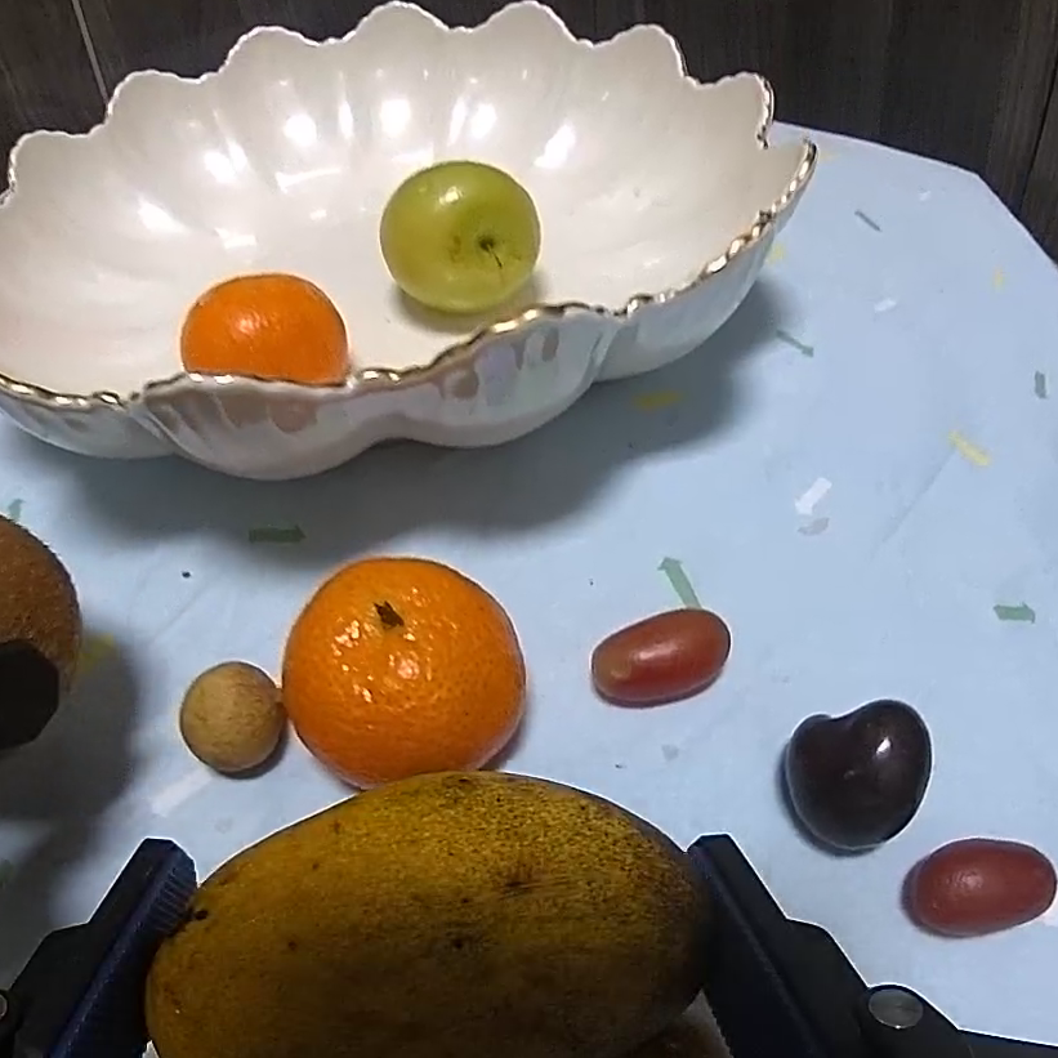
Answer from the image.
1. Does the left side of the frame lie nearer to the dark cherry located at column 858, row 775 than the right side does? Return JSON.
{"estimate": "no"}
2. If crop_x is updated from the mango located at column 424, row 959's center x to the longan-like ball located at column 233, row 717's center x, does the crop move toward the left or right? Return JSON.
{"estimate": "left"}
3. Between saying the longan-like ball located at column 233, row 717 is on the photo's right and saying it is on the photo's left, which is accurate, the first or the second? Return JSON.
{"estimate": "the second"}
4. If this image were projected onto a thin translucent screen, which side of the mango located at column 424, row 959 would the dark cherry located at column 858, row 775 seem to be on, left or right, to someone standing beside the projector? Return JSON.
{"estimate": "right"}
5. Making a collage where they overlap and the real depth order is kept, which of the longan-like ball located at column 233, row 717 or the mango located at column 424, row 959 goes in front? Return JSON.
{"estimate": "the mango"}
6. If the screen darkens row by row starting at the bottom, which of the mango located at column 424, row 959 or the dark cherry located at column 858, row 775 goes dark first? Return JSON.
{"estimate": "the mango"}
